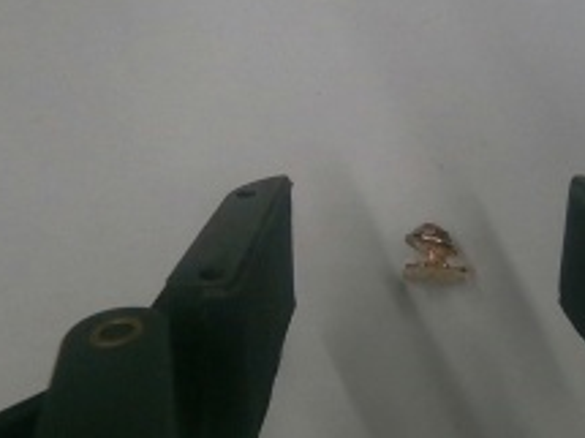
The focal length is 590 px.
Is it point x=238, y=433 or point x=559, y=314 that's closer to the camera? point x=238, y=433
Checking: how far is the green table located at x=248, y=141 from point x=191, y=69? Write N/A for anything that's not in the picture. N/A
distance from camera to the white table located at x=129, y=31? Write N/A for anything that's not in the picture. about 15.1 centimetres
